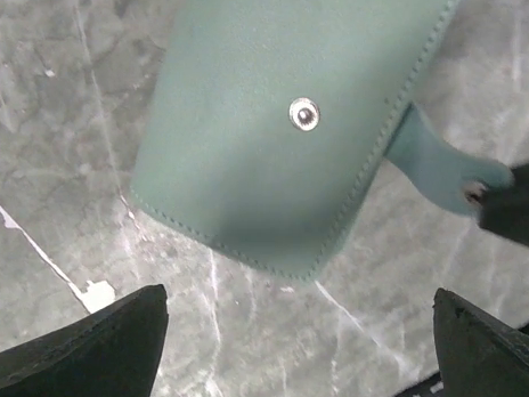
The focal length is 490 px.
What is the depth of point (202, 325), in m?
0.211
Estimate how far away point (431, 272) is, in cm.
22.6
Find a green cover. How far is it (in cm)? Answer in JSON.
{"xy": [294, 30], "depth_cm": 13.3}
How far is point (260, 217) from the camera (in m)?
0.152
